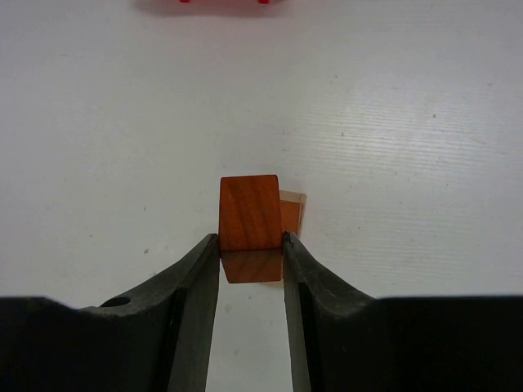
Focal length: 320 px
(1) 50 mm: is the orange-brown block at 249,230 wider than that?
Solution: no
